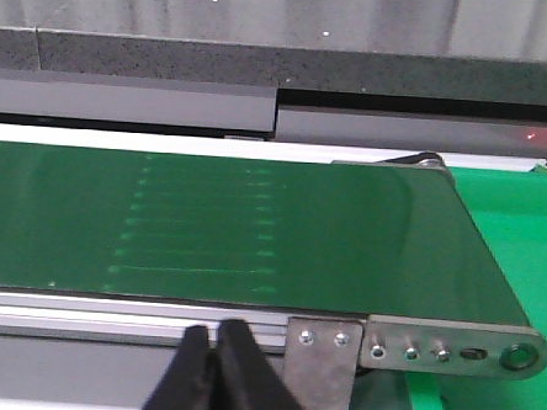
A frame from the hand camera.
Q1. If the gripper were to line up with the bolted metal bracket at (323, 346), would it shift left or right?
[A] left [B] right
A1. [B]

Q2. How much more must the gripper move forward for its fingers to be level with the bolted metal bracket at (323, 346)?
[A] 13.8 cm [B] 7.8 cm [C] 24.4 cm
A2. [A]

